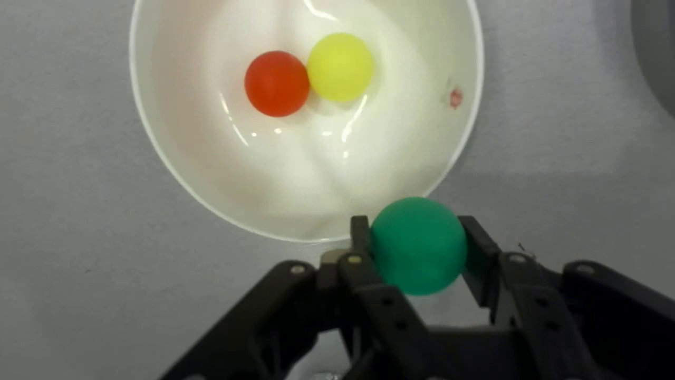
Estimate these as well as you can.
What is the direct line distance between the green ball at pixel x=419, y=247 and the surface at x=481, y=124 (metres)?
0.153 metres
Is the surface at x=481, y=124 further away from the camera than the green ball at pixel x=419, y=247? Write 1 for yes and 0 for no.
1
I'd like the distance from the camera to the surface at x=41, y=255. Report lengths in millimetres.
339 millimetres
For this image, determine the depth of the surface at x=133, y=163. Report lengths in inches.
11.8 inches
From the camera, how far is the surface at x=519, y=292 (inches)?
4.0 inches
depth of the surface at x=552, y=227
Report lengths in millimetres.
285 millimetres
